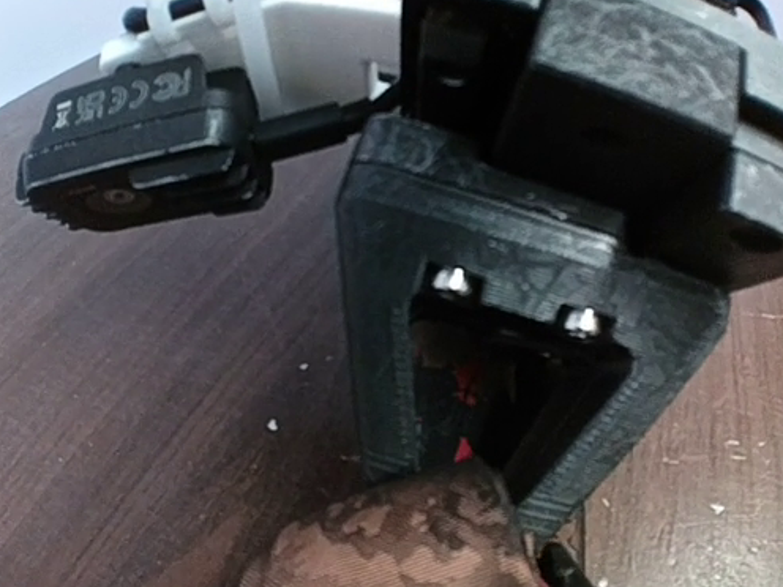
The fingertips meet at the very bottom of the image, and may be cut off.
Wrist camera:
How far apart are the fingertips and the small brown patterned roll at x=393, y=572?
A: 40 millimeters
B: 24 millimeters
A: 40 millimeters
